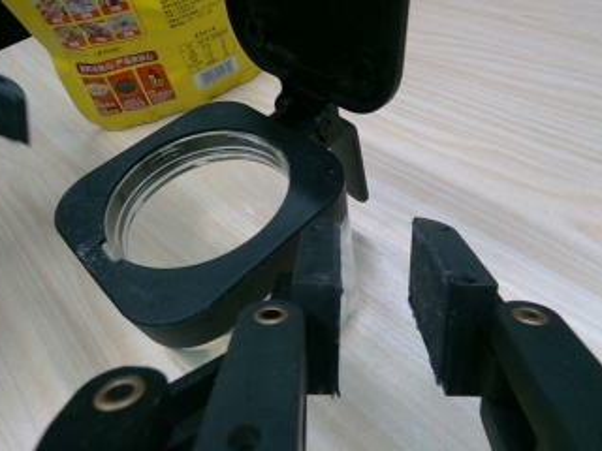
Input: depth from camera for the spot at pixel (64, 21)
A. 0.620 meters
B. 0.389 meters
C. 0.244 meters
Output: C
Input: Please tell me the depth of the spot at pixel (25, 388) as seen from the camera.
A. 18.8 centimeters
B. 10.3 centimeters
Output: A
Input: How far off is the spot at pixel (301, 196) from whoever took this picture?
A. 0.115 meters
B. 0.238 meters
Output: A
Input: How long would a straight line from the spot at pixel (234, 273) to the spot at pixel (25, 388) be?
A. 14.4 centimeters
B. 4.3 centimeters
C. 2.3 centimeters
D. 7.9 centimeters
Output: A
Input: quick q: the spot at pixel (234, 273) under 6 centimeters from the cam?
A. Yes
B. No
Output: B
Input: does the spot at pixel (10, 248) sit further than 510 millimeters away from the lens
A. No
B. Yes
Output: A
